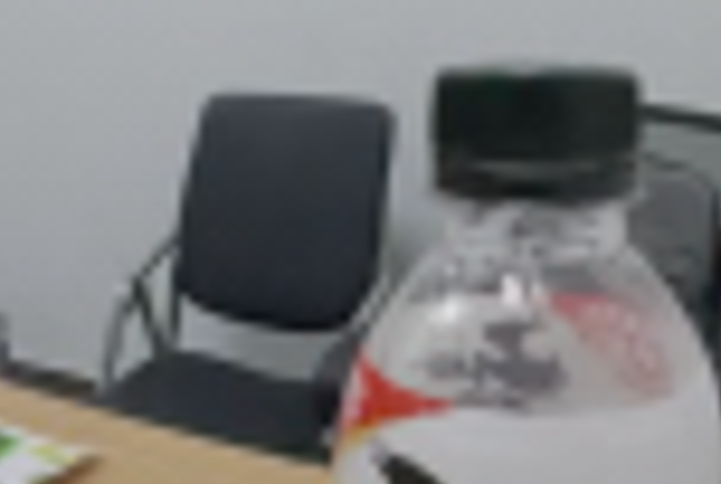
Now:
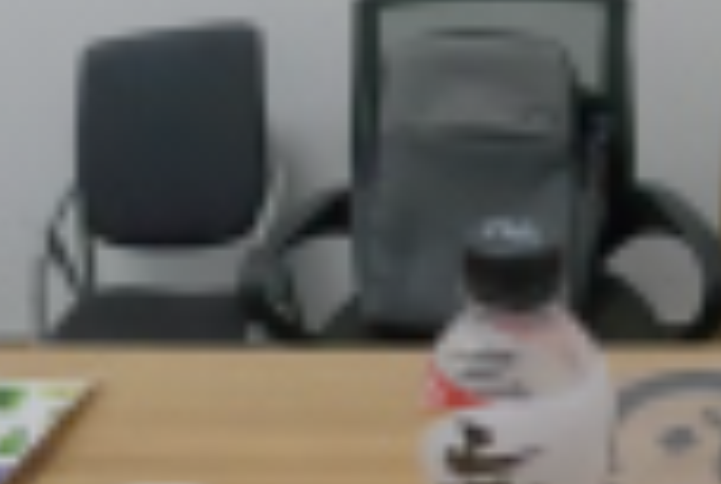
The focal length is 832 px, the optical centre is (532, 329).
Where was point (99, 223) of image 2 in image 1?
[189, 281]
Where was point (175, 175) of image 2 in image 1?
[278, 249]
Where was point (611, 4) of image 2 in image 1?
out of view
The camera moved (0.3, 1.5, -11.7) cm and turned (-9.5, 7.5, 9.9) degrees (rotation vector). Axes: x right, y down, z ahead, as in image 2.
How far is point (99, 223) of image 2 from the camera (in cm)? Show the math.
Same point in image 1: (189, 281)
Lens distortion: too large to triangulate
Depth ≈ 137.2 cm
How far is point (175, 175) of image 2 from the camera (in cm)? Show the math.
Same point in image 1: (278, 249)
Lens distortion: too large to triangulate
Depth ≈ 135.1 cm
